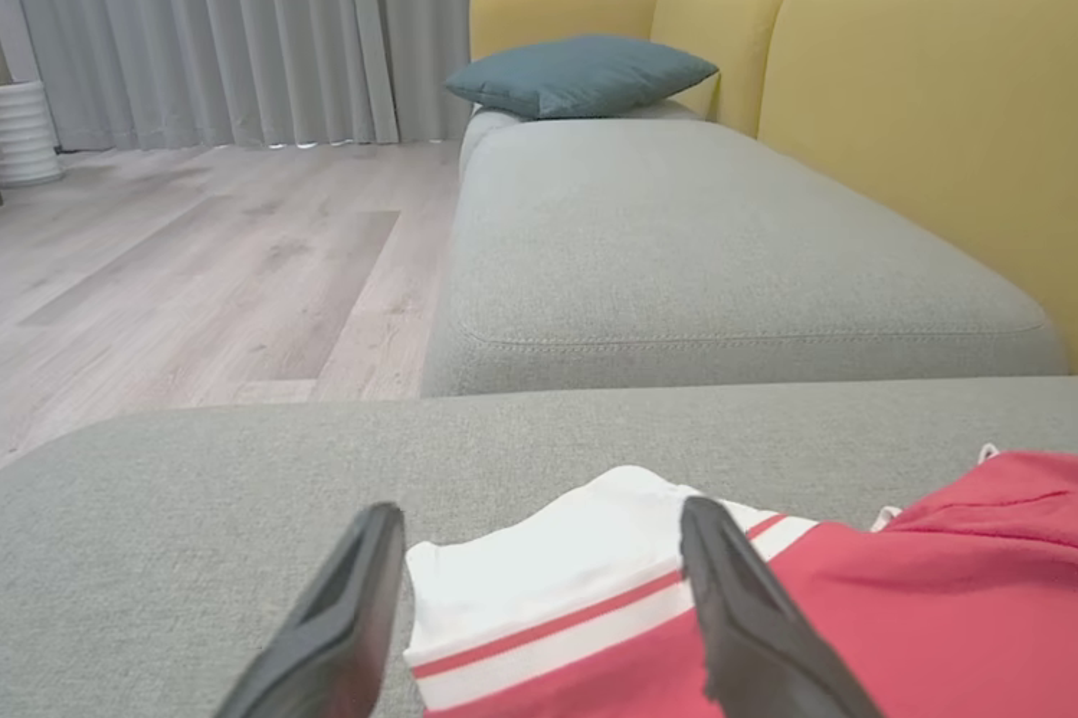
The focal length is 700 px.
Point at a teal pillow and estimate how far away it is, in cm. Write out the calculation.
Pixel: (592, 75)
Edges: (448, 81), (715, 71)
Apparent size = √((715 - 448)² + (81 - 71)²) = 267 px
Physical size ≈ 63.3 cm
Distance = focal length × physical size / apparent size = 700 × 63.3 / 267 = 166.0 cm
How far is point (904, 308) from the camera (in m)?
0.591
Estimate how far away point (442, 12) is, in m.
3.154
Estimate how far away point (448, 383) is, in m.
0.604
